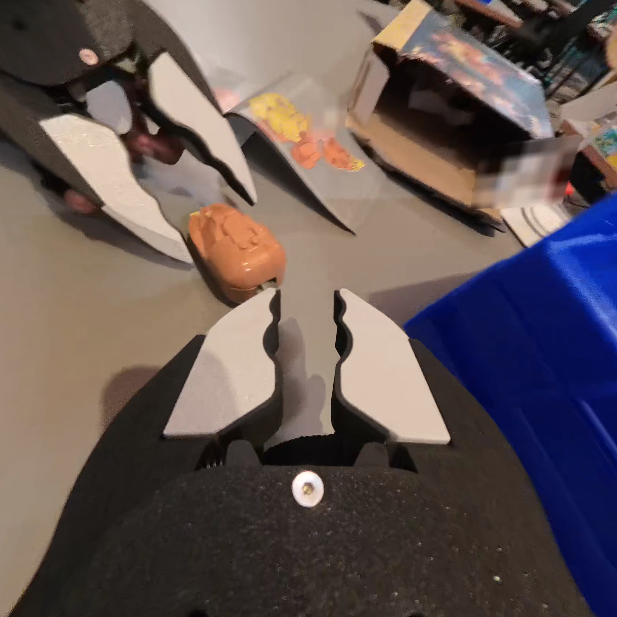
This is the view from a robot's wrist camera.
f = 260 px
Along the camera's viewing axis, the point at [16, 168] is 7 inches out.
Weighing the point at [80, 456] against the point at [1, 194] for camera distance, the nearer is the point at [80, 456].
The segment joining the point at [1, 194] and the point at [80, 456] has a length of 7 inches.
